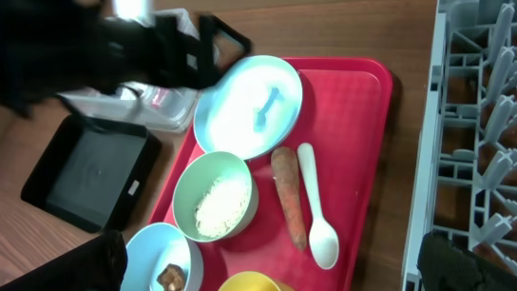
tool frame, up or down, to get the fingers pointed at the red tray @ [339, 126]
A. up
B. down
B. down
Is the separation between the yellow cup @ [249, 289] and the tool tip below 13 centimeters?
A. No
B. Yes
A. No
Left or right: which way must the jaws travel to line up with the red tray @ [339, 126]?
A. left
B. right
B. right
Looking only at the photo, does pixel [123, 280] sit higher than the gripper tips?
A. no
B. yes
A. no
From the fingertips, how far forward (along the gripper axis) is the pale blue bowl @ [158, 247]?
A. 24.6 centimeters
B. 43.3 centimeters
A. 24.6 centimeters
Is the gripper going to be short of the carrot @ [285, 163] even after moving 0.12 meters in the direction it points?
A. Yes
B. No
A. Yes
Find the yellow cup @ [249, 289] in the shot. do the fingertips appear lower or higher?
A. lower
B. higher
B. higher
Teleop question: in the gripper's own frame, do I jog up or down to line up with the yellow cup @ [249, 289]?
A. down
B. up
A. down
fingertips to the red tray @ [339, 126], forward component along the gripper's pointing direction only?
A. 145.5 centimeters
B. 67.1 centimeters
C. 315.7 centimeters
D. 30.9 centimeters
D. 30.9 centimeters
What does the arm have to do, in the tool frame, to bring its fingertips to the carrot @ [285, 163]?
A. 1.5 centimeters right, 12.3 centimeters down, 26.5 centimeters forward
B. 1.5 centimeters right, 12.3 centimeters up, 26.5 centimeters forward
A. 1.5 centimeters right, 12.3 centimeters down, 26.5 centimeters forward
